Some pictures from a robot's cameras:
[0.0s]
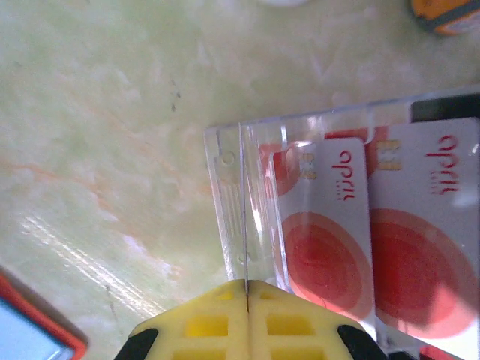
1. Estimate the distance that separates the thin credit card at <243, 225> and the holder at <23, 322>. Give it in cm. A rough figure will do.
14 cm.
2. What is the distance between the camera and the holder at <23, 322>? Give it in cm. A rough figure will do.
16 cm.
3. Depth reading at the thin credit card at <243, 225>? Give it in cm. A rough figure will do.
18 cm.
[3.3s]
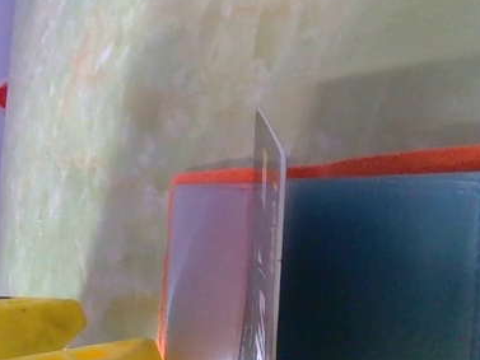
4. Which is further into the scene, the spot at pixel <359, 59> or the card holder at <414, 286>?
The spot at pixel <359, 59>.
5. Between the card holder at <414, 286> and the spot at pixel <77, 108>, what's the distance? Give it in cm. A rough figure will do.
27 cm.
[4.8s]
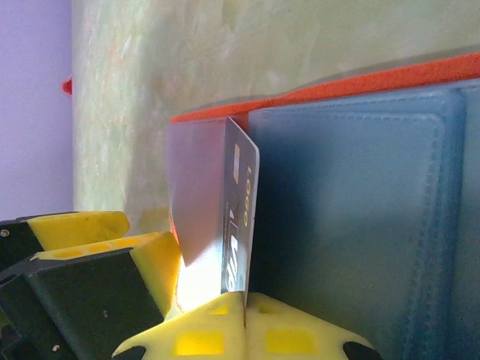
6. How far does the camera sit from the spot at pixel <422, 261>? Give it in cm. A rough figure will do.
7 cm.
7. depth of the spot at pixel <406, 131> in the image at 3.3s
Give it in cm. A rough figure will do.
11 cm.
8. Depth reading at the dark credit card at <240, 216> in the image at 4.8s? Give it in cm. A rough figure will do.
10 cm.
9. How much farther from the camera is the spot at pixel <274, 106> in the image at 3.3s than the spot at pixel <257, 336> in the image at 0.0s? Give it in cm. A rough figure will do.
9 cm.
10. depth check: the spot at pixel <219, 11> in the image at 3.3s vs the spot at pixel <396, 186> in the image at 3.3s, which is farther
The spot at pixel <219, 11> in the image at 3.3s.
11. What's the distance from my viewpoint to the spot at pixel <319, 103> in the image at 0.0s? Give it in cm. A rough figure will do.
17 cm.
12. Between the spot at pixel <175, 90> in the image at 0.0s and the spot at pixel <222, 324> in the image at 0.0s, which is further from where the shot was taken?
The spot at pixel <175, 90> in the image at 0.0s.
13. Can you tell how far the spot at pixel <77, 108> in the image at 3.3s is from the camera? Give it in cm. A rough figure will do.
31 cm.
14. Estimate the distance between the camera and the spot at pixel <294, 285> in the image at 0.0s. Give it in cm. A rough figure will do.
14 cm.
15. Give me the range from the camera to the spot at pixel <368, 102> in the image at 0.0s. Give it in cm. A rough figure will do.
18 cm.
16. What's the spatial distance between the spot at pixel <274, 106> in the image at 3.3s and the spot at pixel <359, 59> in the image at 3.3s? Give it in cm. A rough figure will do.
3 cm.
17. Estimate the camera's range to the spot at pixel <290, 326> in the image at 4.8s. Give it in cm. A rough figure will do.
7 cm.
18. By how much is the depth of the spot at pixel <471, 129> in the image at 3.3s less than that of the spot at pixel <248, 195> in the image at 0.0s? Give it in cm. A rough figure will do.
8 cm.
